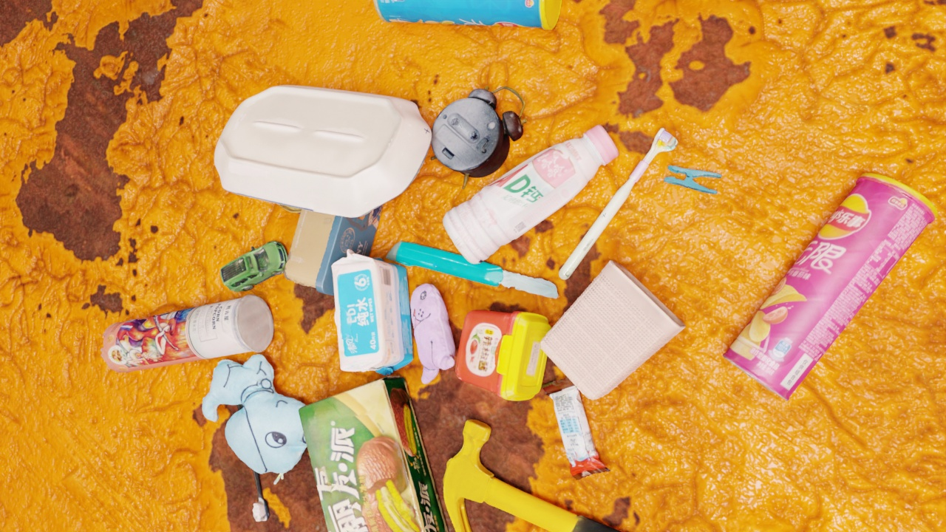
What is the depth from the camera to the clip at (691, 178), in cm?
69.9
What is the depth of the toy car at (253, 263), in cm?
85.9
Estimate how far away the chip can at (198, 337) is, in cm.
86.0
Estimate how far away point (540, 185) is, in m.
0.697
